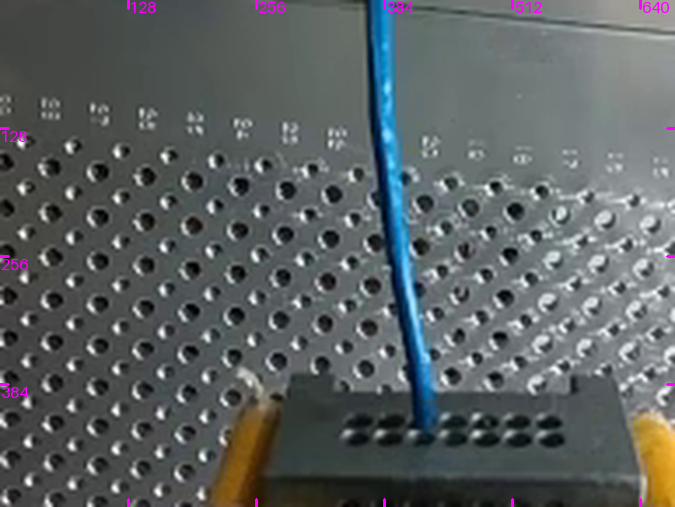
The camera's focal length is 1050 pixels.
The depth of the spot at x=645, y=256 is 454 mm.
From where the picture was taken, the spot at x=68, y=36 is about 449 mm away.
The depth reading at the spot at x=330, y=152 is 453 mm.
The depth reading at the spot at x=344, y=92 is 445 mm.
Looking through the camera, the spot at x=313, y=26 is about 439 mm away.
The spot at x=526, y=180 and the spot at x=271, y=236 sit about 114 mm from each other.
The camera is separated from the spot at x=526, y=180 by 449 mm.
